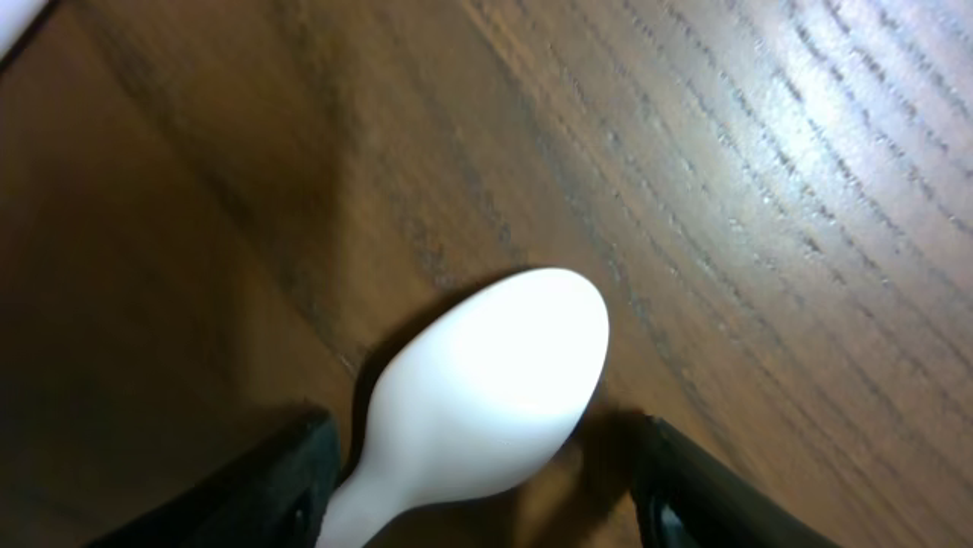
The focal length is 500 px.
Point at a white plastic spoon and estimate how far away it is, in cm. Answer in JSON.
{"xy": [484, 388], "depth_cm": 8.8}
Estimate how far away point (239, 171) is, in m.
0.09
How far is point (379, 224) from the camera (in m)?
0.09
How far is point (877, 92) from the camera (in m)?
0.08
